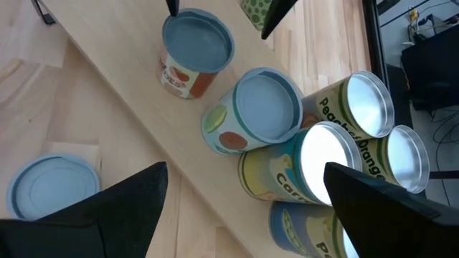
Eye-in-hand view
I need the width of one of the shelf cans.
Around 0.058 m.
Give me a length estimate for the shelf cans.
Around 0.102 m.
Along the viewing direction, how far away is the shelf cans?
Around 0.199 m.
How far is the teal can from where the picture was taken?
Around 0.198 m.
